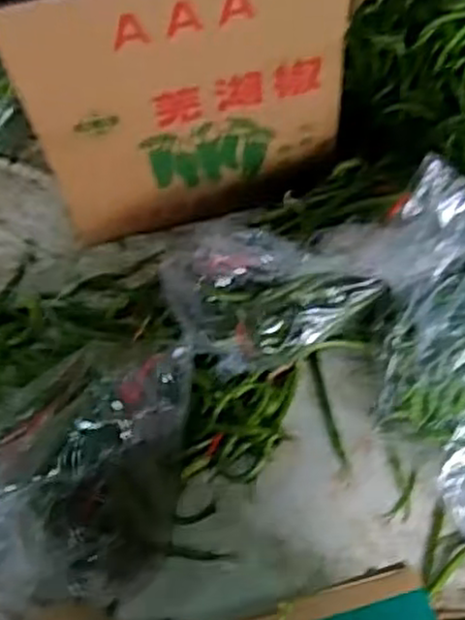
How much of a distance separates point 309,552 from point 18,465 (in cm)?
48.1

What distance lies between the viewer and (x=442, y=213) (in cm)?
112.8

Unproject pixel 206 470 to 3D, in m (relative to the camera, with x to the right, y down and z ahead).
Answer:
(-0.043, 0.275, 1.177)

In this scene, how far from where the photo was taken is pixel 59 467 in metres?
1.056

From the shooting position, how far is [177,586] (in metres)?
1.109

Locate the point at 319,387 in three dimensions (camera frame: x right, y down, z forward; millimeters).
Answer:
(156, 145, 1263)

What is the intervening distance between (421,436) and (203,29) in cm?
68.1

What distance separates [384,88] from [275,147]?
0.347 metres

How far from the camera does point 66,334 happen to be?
135.9 cm

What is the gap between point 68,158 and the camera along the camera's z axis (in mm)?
1289

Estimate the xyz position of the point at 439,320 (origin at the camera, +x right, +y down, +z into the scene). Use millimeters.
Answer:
(327, 24, 1130)

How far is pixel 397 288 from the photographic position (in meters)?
1.164

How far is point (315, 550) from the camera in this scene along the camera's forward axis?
3.608 ft

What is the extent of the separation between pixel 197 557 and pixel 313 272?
0.507 m

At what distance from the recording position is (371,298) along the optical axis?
3.946 ft

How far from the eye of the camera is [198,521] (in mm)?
1151
